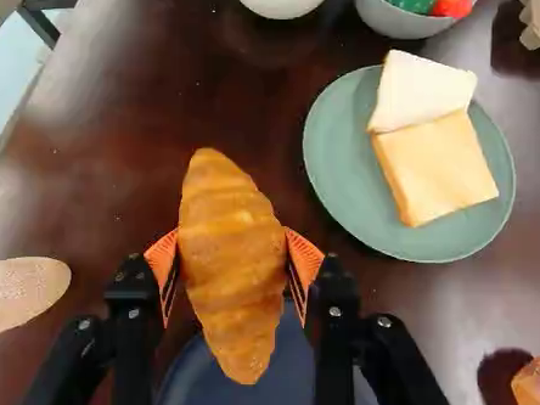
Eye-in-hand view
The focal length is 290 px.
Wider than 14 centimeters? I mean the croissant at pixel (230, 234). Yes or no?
no
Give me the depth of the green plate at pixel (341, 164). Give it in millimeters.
I'd estimate 354 millimeters.
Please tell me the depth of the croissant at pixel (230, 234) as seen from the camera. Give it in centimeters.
About 15.9 centimeters from the camera.
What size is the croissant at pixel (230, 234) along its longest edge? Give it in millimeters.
close to 125 millimeters
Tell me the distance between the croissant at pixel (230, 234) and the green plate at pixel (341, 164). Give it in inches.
They're about 9.6 inches apart.
